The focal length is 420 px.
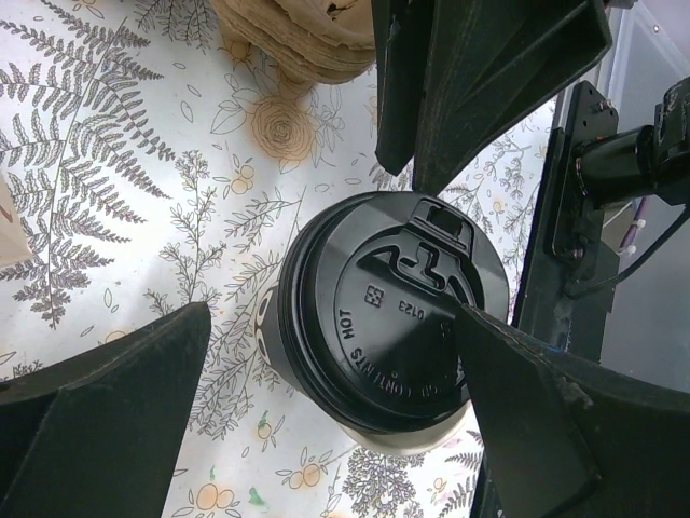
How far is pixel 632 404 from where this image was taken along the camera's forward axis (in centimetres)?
6.3

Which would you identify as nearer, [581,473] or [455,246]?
[581,473]

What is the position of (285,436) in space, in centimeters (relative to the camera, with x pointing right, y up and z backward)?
(-3.0, -10.1, -24.5)

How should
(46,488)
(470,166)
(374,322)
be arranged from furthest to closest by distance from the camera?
(470,166)
(374,322)
(46,488)

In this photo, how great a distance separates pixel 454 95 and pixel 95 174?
0.175 meters

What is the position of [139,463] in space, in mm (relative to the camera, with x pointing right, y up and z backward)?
(-46, -47, -98)

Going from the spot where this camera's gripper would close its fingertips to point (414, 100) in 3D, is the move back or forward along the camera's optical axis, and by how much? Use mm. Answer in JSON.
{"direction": "forward", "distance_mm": 22}

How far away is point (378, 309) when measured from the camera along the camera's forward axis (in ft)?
0.464

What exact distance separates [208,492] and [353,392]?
0.459 ft

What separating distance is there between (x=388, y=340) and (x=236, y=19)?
6.64 inches

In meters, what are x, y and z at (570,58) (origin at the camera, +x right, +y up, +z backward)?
(0.082, 0.071, -0.146)

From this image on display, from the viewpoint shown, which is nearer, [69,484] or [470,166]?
[69,484]

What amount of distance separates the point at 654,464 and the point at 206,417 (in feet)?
0.684

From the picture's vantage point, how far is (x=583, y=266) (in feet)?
1.305

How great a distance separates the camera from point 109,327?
206 mm

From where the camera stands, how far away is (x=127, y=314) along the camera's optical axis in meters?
0.211

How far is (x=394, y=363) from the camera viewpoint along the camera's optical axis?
141 millimetres

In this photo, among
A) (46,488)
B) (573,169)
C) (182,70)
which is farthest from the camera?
(573,169)

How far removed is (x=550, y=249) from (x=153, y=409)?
0.364 metres

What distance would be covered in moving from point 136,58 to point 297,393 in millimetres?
206

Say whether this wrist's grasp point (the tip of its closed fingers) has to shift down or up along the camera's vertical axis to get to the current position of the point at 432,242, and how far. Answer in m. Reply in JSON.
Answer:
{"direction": "up", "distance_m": 0.025}

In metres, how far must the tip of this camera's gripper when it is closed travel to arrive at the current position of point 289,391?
0.118

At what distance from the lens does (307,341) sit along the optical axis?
133mm

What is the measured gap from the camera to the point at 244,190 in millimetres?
247

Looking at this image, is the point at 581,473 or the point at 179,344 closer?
the point at 581,473

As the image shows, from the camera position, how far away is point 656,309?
47.5 centimetres

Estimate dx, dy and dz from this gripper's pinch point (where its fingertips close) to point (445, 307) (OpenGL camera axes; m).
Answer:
(0.041, 0.002, -0.004)
